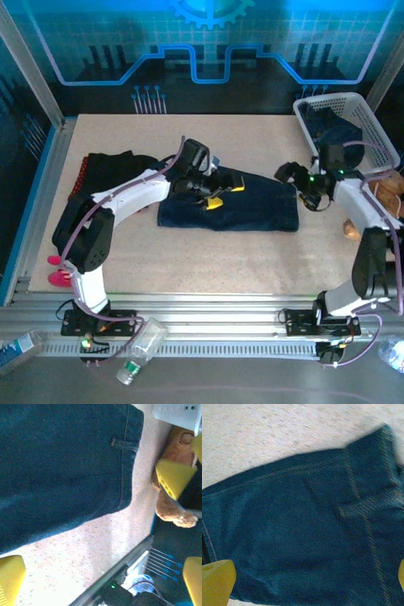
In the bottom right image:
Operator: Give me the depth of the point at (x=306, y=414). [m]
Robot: From the viewpoint of this photo, the point at (x=306, y=414) is 0.205 m away.
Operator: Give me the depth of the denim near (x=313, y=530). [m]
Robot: From the viewpoint of this photo, the denim near (x=313, y=530) is 0.214 m away.
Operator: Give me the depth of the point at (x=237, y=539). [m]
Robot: From the viewpoint of this photo, the point at (x=237, y=539) is 0.343 m away.
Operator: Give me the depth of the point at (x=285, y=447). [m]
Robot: From the viewpoint of this photo, the point at (x=285, y=447) is 0.235 m away.
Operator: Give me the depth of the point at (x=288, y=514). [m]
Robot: From the viewpoint of this photo, the point at (x=288, y=514) is 0.236 m away.
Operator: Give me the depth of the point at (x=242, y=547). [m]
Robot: From the viewpoint of this photo, the point at (x=242, y=547) is 0.338 m away.
